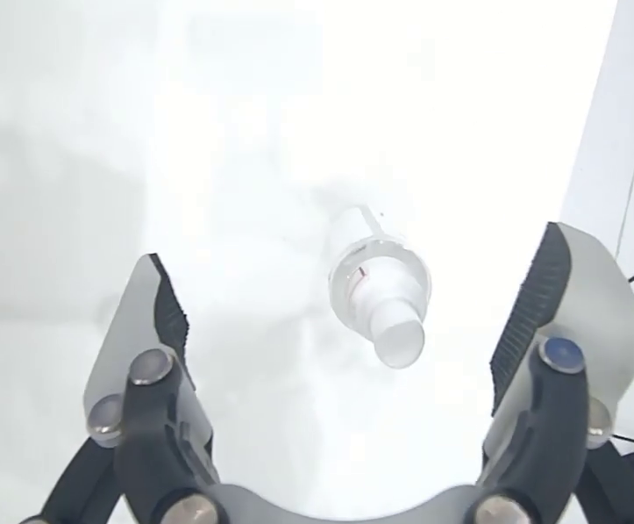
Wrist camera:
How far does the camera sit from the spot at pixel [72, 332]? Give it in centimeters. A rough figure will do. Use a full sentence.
The camera is separated from the spot at pixel [72, 332] by 27cm.
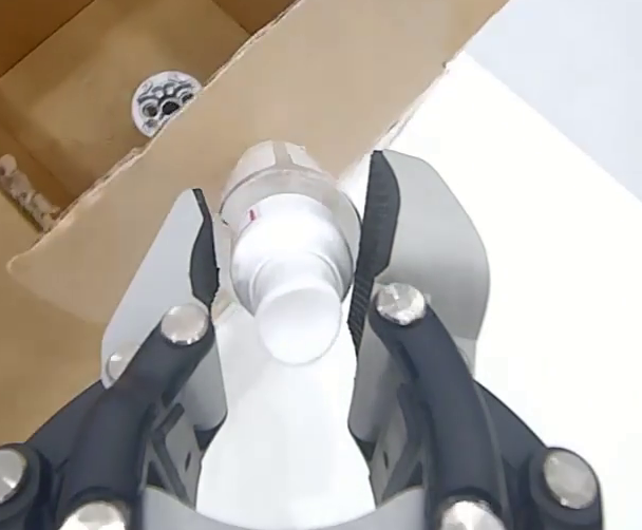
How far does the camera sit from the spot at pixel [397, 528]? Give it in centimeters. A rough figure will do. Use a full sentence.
The camera is separated from the spot at pixel [397, 528] by 7cm.
